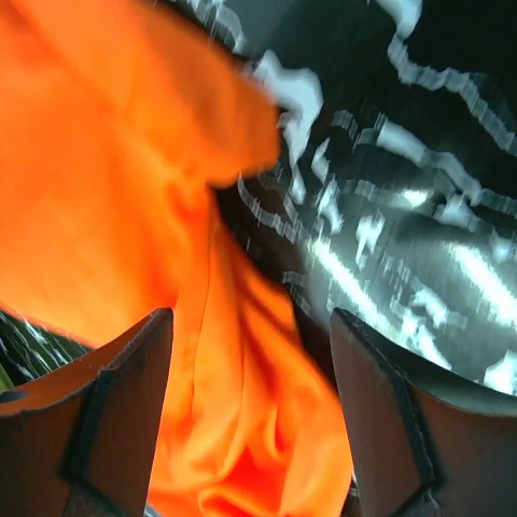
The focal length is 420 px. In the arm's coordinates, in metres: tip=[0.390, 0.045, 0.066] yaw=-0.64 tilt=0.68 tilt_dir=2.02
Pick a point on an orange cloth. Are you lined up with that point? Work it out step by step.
Orange cloth: pixel (96, 115)
Where the gripper would land, going straight down: (321, 252)
Offset right in the image ≈ -0.097 m
Offset up in the image ≈ 0.053 m
Image right, in the arm's axes = (cos(yaw), sin(yaw)) = (cos(-0.64), sin(-0.64)) = (0.802, -0.597)
Image up, in the arm's axes = (-sin(yaw), cos(yaw)) = (0.597, 0.802)
Move = offset right × image right + offset up × image up = -0.097 × (0.802, -0.597) + 0.053 × (0.597, 0.802) = (-0.046, 0.100) m
Goal = tip + move = (0.390, 0.045) + (-0.046, 0.100) = (0.344, 0.145) m
Length of the move = √((-0.046)² + 0.100²) = 0.110 m
Lined up (within 0.02 m)? 0.110 ≥ 0.02, so no
